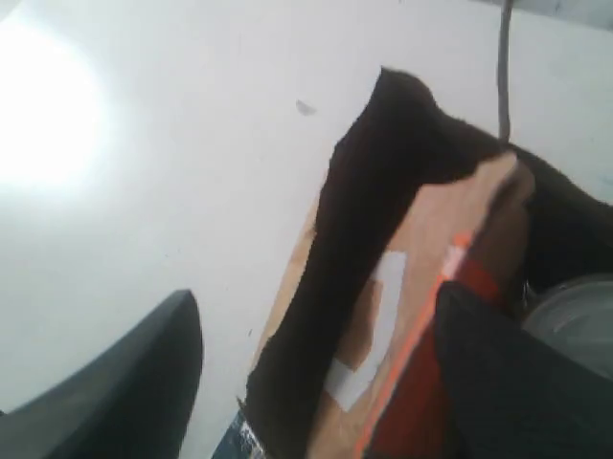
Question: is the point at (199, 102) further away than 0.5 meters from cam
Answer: yes

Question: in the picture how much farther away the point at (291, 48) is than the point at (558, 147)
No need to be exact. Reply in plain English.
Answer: The depth gap between the point at (558, 147) and the farther point at (291, 48) is 0.17 meters.

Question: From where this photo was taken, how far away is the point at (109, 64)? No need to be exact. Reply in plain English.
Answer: Along the camera's viewing axis, the point at (109, 64) is 0.73 meters out.

